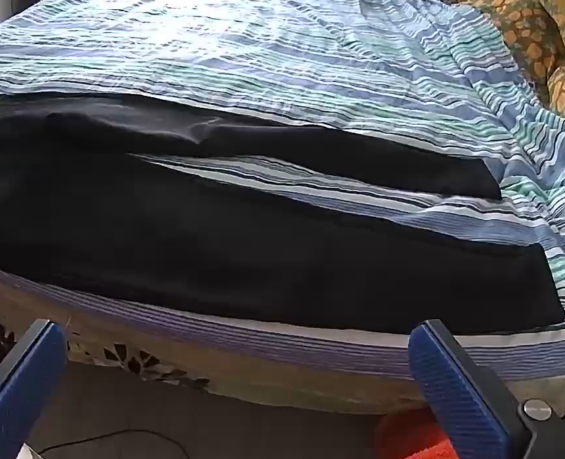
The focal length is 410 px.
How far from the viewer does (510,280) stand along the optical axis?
1.487 feet

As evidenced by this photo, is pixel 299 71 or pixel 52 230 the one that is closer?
pixel 52 230

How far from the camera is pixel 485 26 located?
1001mm

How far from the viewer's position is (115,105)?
2.042 ft

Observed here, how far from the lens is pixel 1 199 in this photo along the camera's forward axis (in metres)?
0.395

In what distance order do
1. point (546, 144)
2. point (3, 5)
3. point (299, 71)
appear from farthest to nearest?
point (3, 5), point (299, 71), point (546, 144)

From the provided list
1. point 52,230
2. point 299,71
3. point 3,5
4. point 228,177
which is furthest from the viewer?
point 3,5

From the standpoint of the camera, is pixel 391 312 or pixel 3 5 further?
pixel 3 5

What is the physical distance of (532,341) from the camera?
1.307 ft

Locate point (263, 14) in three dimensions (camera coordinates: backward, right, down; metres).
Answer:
(-1.153, -0.046, -0.677)

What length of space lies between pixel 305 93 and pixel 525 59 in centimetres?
68.7

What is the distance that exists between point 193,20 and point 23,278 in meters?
0.934

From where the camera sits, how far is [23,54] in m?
0.774

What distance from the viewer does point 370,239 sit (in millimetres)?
493

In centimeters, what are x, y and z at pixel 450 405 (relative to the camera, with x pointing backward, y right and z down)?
(-10.1, 4.9, 5.0)

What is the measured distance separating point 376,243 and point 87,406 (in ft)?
2.191

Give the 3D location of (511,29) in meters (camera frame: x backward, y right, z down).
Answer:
(-0.952, 0.698, -0.570)

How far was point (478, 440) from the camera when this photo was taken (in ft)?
0.270

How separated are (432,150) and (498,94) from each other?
370 mm

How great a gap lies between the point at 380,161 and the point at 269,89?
0.292 metres

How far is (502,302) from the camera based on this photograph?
433 millimetres

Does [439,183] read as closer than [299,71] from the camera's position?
Yes

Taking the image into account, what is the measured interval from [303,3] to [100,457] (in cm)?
149.0
